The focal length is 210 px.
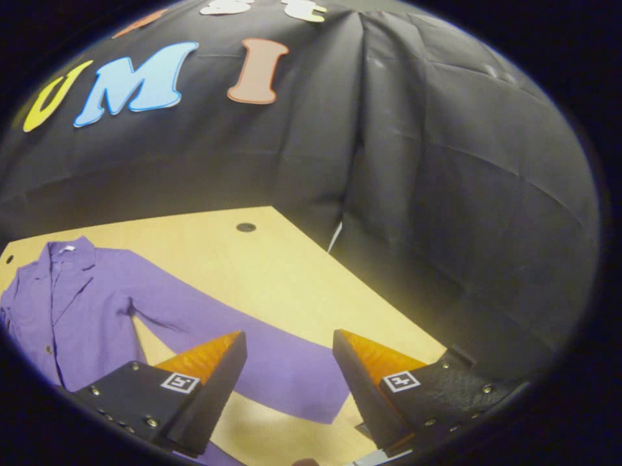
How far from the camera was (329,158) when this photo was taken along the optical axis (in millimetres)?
651

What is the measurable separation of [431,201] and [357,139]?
1.113 feet

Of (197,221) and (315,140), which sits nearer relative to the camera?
(197,221)

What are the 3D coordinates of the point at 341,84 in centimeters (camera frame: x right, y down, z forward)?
(12.2, -58.1, 53.7)

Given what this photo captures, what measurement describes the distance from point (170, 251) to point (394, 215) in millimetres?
600

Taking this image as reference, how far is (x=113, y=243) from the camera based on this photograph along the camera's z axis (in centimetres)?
32.0

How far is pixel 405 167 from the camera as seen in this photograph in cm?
53.1

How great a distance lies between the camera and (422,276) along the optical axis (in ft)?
1.835

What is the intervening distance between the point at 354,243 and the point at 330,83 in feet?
2.117

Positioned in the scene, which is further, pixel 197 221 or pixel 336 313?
pixel 197 221

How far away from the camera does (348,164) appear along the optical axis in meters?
0.669

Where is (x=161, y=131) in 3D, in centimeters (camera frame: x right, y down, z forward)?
(-39.9, -32.4, 39.4)

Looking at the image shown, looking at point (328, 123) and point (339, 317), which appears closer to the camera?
point (339, 317)

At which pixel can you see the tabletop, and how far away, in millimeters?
(265, 265), 377 millimeters

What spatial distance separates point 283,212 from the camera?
2.383 ft

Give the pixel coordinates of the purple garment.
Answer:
(70, 304)

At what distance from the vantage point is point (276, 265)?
38.6cm

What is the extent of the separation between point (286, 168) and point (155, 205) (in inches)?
17.22

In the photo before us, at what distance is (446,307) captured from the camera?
498mm
